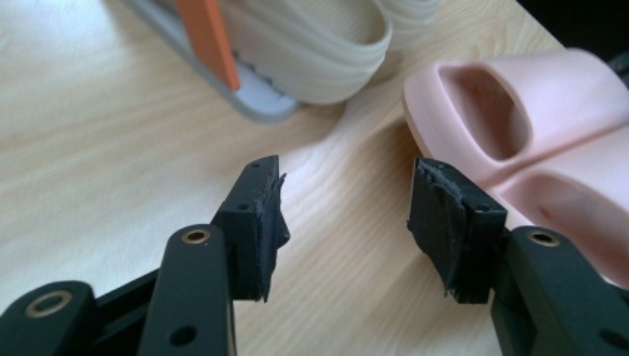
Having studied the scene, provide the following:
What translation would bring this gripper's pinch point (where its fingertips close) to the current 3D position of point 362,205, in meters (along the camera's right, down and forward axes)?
(0.024, 0.017, 0.114)

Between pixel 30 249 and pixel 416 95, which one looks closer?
pixel 30 249

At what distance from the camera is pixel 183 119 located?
20.6 cm

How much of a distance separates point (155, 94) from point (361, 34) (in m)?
0.145

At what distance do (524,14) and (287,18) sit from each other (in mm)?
477

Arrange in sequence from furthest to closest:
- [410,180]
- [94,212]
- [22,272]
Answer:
1. [410,180]
2. [94,212]
3. [22,272]

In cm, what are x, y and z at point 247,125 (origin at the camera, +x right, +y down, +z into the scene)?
(-4.6, -3.6, 22.1)

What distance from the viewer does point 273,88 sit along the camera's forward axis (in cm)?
23.1

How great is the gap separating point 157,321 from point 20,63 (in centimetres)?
21.7

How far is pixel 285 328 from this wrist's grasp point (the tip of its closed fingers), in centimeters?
10.3

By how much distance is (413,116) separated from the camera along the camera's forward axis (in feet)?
0.698

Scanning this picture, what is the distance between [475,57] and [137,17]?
13.84 inches

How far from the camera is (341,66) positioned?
0.670 ft

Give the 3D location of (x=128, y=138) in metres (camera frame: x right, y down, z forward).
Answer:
(-0.109, -0.023, 0.188)

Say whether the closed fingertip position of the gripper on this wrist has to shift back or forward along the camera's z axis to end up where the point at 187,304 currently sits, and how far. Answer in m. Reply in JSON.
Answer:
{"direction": "back", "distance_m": 0.058}

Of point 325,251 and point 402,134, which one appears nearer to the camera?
point 325,251

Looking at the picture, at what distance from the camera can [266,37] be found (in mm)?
204

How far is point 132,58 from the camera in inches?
8.36

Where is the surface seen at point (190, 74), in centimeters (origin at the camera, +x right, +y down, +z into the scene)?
(-8.6, -7.2, 22.3)

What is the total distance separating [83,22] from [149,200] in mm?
135

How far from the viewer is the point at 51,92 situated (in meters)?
0.183

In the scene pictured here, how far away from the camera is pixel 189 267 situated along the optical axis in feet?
0.204

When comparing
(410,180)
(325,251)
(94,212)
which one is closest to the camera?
(94,212)

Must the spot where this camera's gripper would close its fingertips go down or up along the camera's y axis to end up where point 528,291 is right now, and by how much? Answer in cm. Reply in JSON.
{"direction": "down", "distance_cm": 1.9}

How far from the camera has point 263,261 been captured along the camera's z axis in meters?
0.082

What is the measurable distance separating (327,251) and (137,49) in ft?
0.607

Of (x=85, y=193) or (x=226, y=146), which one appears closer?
(x=85, y=193)
